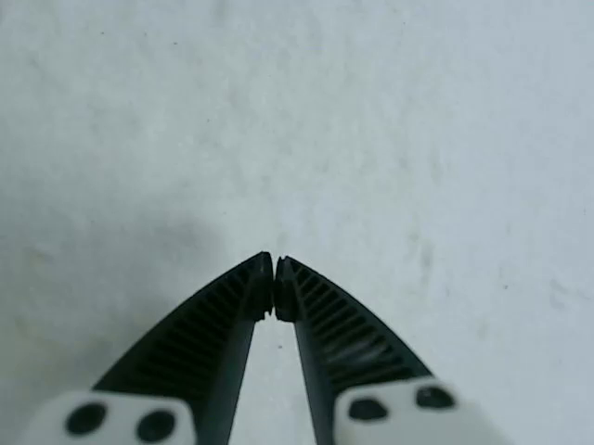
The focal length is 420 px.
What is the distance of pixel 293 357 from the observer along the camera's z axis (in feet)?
0.538

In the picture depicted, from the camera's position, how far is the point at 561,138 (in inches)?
9.57

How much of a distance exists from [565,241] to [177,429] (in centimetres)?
23.8

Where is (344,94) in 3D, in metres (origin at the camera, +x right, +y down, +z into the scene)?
(0.024, -0.055, 0.189)

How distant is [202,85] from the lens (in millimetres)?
163

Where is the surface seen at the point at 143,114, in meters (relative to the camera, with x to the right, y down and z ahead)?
(-0.054, -0.037, 0.153)

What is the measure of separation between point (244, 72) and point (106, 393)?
13.1 cm

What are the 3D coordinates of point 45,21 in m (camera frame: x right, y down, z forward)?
(-0.084, -0.067, 0.144)

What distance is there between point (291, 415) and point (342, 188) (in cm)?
9.3

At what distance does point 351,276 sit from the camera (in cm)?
17.9

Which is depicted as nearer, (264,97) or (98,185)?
(98,185)

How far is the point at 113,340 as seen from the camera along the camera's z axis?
140 millimetres

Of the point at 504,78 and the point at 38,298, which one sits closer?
the point at 38,298

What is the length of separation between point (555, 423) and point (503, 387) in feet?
0.140

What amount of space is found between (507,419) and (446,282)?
0.243 ft

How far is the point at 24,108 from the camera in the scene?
0.455ft

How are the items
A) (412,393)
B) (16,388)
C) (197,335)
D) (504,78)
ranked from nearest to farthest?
(412,393)
(197,335)
(16,388)
(504,78)

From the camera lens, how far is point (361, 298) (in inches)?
7.09

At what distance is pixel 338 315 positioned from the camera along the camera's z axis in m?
0.103

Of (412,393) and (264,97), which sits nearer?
(412,393)

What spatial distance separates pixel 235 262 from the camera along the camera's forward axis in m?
0.160

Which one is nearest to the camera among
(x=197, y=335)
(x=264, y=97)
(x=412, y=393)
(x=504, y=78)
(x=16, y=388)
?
(x=412, y=393)

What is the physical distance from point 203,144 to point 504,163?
158mm
